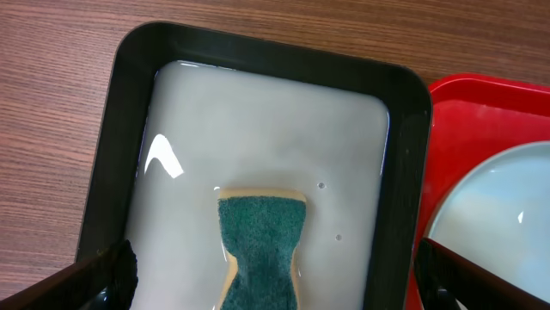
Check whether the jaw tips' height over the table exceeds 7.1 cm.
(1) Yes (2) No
1
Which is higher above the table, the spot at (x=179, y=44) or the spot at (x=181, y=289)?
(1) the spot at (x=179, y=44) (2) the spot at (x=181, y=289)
1
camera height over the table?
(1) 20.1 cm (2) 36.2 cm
1
